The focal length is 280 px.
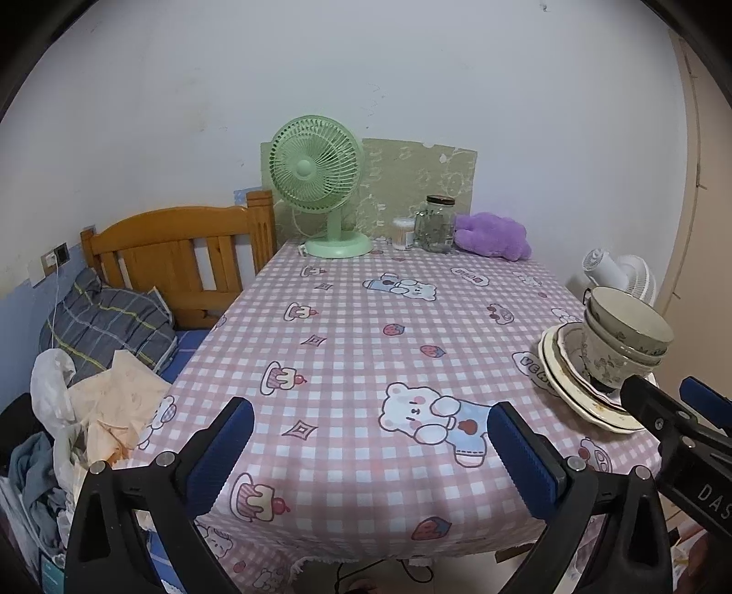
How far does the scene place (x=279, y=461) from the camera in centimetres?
21.9

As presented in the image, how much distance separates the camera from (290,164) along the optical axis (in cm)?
48.4

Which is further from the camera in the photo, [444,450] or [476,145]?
[476,145]

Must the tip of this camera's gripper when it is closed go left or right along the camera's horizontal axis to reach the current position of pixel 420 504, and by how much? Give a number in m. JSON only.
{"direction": "right", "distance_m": 0.042}

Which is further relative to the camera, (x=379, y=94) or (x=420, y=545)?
(x=379, y=94)

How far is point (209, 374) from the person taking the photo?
0.988 ft

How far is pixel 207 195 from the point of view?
69.3 cm

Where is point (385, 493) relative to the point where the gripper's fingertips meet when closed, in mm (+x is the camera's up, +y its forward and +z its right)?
(-108, 69, 14)

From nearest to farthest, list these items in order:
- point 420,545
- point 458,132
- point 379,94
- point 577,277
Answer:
point 420,545 < point 379,94 < point 458,132 < point 577,277

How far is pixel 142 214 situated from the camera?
26.76 inches

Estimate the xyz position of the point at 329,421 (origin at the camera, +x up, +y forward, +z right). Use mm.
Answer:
(-100, 263, -39)

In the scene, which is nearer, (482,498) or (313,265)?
(482,498)

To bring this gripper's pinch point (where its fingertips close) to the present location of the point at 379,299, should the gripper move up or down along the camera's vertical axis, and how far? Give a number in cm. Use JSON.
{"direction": "up", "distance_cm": 6.8}

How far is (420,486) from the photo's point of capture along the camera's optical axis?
20.4 cm

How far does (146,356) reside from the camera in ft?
2.111

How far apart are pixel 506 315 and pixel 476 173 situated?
0.458 m

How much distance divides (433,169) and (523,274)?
0.362 meters

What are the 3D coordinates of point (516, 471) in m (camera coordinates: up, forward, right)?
(-0.053, 0.078, 0.051)

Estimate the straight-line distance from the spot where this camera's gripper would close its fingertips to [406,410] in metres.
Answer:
0.162

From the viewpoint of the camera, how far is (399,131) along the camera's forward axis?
61.3 cm

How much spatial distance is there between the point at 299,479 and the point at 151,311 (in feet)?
2.885

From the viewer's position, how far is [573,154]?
587 mm

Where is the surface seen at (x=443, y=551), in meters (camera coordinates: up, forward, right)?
(-0.203, 0.177, 0.064)

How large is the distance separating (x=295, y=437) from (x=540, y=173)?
890 mm

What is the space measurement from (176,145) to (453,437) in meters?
1.003

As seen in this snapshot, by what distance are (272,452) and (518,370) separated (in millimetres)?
304

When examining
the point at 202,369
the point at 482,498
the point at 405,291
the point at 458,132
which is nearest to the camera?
the point at 482,498
